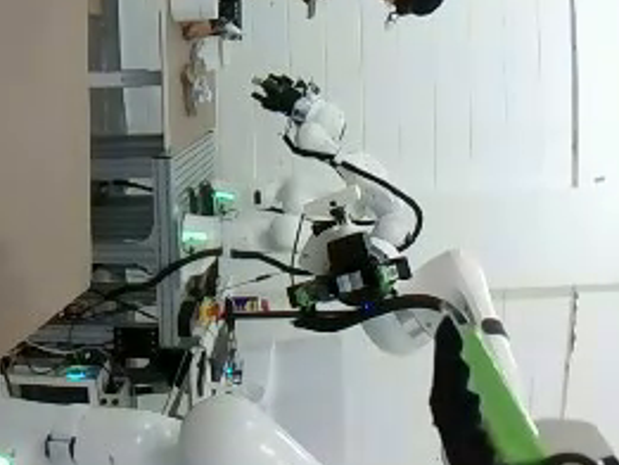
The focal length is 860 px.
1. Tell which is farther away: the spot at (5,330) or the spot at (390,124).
The spot at (390,124), it's more distant.
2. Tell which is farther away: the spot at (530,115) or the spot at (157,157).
The spot at (530,115), it's more distant.
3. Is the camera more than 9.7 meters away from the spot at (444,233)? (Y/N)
N
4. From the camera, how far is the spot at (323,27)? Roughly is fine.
Roughly 4.0 meters.
